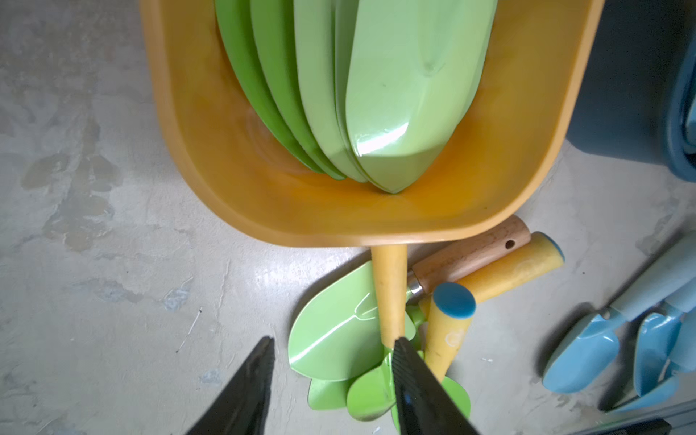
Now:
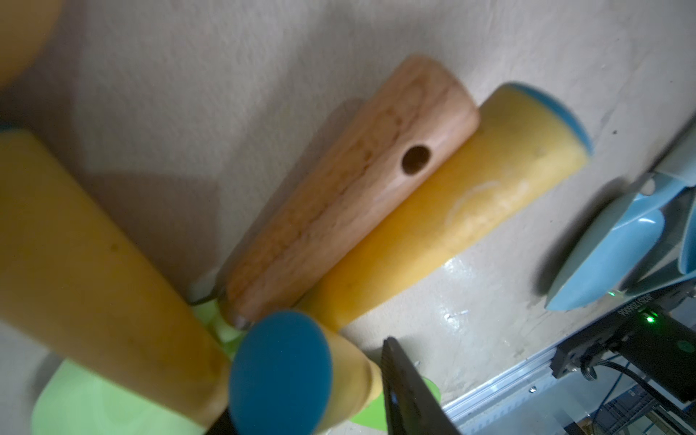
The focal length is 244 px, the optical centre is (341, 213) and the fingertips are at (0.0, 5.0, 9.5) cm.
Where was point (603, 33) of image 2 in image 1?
[574, 225]
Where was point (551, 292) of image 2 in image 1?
[544, 373]
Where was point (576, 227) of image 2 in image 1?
[564, 327]
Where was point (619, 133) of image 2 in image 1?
[586, 274]
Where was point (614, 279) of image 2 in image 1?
[589, 380]
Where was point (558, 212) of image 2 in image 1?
[553, 309]
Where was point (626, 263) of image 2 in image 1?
[596, 370]
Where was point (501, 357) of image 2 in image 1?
[505, 429]
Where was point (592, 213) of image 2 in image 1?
[572, 321]
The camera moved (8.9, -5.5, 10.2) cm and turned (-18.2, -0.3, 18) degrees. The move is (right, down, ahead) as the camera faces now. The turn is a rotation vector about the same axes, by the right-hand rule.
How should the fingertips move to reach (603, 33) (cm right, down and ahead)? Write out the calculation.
In image 1: (574, 225)
Lens distortion: small, but non-square pixels can throw off triangulation
Depth ~ 8.6 cm
Right of the camera ~ 9.3 cm
Down from the camera ~ -6.0 cm
From the fingertips = (right, down, depth) - fingertips = (9.3, -6.0, 8.6) - (0.0, 5.0, 9.5) = (9.3, -11.0, -0.9) cm
Is that point where the fingertips would close? no
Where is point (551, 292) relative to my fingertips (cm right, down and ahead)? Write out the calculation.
In image 1: (544, 373)
Lens distortion: small, but non-square pixels can throw off triangulation
Depth ~ 16.4 cm
Right of the camera ~ 14.2 cm
Down from the camera ~ 5.0 cm
From the fingertips = (right, down, depth) - fingertips = (14.2, 5.0, 16.4) - (0.0, 5.0, 9.5) = (14.2, 0.0, 6.9) cm
Is that point where the fingertips would close? no
